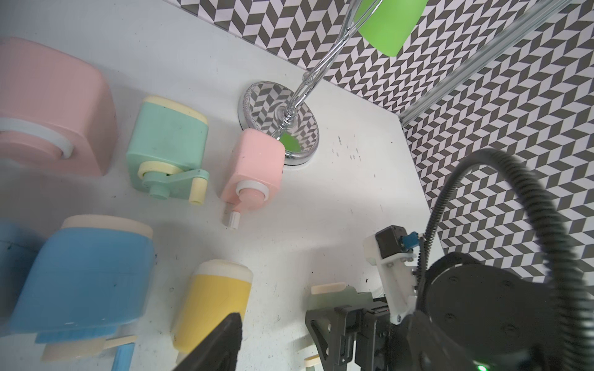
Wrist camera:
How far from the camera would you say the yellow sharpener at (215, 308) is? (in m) about 0.174 m
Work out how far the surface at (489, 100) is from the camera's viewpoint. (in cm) about 57.5 cm
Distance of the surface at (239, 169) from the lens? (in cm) about 23.2 cm
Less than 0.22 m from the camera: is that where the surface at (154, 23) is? no
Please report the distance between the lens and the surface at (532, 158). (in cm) about 50.1 cm
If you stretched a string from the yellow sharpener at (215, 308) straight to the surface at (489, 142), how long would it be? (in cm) about 73.4 cm
